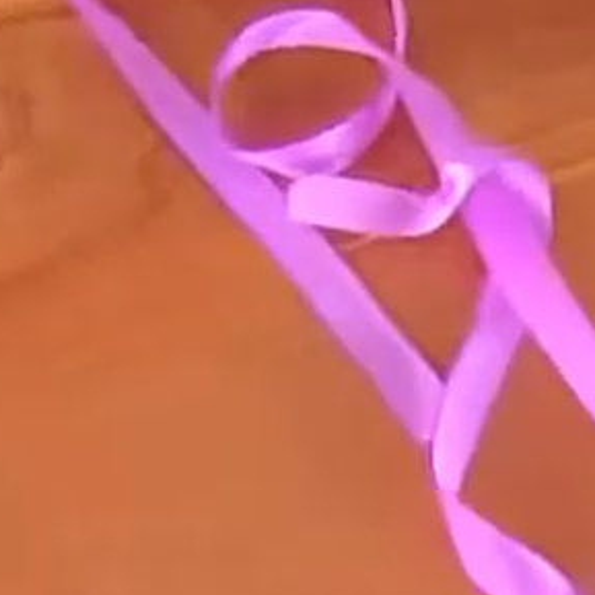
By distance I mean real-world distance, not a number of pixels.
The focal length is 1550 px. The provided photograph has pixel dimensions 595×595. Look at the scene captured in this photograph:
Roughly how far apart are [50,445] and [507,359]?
0.082 m

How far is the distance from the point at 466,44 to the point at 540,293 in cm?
5.6

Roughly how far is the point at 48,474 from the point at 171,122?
0.250ft

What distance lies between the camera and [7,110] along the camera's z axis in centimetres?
31.8

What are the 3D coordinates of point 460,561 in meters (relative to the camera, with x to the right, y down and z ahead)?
(0.027, 0.043, 0.252)

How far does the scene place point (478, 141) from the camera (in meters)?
0.290

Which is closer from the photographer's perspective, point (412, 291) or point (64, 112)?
point (412, 291)

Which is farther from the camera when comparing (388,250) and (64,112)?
(64,112)

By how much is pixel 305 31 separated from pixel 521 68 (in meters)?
0.042

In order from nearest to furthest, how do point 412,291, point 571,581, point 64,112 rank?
point 571,581 → point 412,291 → point 64,112

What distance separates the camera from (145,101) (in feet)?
1.027

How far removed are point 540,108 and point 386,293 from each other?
4.7cm

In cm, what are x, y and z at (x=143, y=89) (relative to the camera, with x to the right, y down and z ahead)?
(-3.0, -4.1, 31.4)

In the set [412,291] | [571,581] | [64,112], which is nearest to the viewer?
[571,581]

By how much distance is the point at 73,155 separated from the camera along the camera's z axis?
0.312 m

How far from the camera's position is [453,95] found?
296 mm

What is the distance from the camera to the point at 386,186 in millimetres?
291

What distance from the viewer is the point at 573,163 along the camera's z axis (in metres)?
0.287

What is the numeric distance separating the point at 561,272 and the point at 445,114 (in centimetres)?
3.9

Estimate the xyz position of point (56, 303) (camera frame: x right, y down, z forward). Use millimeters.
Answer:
(-44, 1, 295)

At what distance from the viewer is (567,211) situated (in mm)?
284

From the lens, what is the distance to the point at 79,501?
271 millimetres

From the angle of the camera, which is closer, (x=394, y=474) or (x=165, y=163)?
(x=394, y=474)
